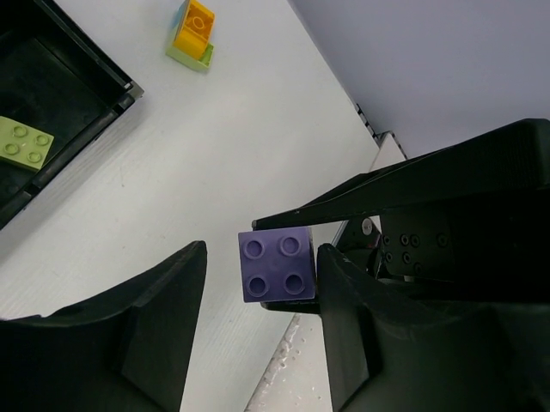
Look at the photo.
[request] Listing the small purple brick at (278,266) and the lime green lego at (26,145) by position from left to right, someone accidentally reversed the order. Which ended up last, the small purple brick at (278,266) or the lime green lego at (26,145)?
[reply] the lime green lego
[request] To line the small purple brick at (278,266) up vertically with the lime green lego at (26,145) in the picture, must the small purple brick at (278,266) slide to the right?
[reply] no
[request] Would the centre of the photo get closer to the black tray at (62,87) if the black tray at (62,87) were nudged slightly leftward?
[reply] no
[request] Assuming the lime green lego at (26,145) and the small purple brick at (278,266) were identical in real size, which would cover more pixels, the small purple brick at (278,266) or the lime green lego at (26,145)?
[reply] the small purple brick
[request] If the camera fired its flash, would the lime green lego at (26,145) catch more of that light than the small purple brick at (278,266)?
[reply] no
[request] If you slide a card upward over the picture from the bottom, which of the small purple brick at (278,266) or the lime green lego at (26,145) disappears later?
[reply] the lime green lego
